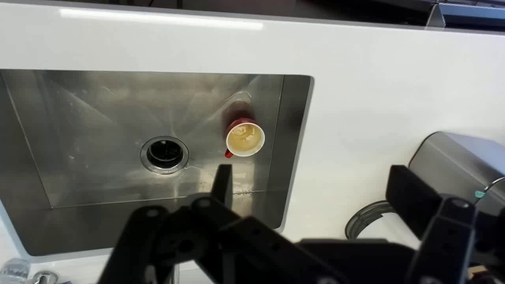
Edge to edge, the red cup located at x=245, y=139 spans 9.2 cm.
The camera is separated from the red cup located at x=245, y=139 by 71.6 cm.
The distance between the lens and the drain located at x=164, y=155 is 72.8 cm.
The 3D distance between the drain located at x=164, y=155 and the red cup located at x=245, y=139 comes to 21.0 cm.
